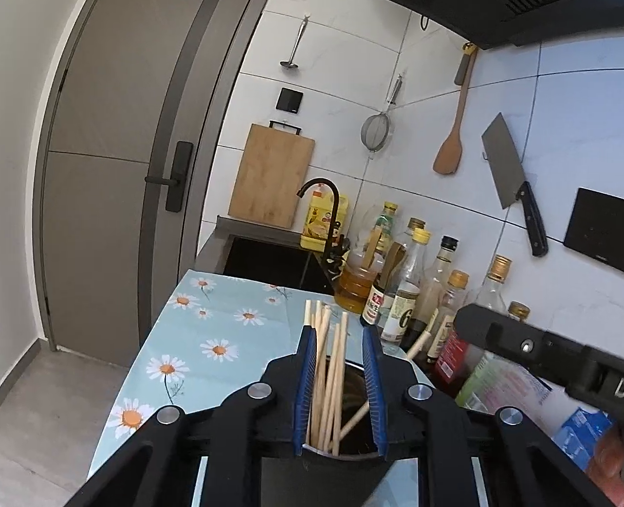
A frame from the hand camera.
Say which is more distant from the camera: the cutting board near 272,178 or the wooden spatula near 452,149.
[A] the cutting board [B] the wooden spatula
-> A
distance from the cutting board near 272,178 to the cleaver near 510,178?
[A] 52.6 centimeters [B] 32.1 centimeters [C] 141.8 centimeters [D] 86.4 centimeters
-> D
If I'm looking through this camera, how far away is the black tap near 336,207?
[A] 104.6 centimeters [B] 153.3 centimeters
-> A
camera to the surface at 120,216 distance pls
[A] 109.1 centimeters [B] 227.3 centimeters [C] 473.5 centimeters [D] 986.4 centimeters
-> A
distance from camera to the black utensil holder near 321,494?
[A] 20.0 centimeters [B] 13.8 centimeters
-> B
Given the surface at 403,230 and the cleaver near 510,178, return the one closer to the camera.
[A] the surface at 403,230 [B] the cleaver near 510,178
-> B
